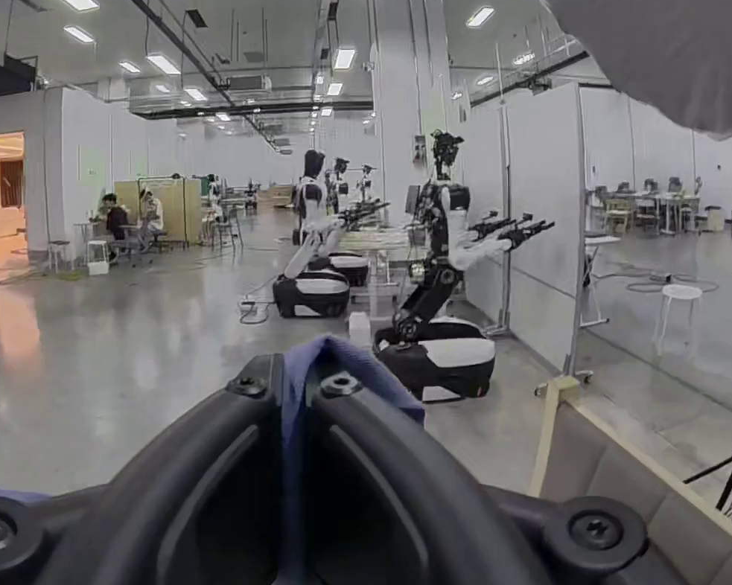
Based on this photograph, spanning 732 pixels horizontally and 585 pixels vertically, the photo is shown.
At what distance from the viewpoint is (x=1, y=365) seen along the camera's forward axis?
2.391 m

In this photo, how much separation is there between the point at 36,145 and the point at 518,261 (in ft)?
22.715

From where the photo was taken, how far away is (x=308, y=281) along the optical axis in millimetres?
3964

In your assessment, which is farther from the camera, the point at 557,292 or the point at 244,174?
the point at 244,174

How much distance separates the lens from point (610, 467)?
0.629m

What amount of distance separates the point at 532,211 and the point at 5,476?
11.126ft

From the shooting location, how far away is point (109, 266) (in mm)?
5715

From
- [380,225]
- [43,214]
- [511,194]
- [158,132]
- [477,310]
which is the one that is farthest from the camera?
[158,132]

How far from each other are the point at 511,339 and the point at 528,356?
30.5cm

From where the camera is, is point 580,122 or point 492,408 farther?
point 492,408

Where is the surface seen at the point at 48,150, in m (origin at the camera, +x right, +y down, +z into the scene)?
(-4.978, -2.005, 5.083)

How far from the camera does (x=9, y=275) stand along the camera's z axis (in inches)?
182.69

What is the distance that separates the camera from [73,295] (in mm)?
4290

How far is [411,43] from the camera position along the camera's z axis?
524.6cm

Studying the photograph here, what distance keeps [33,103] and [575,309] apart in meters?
7.608

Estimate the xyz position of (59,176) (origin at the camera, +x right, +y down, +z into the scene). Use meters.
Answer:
(-4.720, -1.598, 5.201)

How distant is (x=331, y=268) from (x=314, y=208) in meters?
0.912

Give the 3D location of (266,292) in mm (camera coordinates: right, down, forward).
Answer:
(-1063, 21, 4531)

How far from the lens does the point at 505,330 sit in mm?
3356

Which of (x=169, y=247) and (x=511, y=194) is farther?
(x=169, y=247)

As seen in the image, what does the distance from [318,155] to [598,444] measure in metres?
3.590

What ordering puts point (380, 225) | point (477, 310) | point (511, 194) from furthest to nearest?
1. point (380, 225)
2. point (477, 310)
3. point (511, 194)

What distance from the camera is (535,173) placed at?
264.2 centimetres
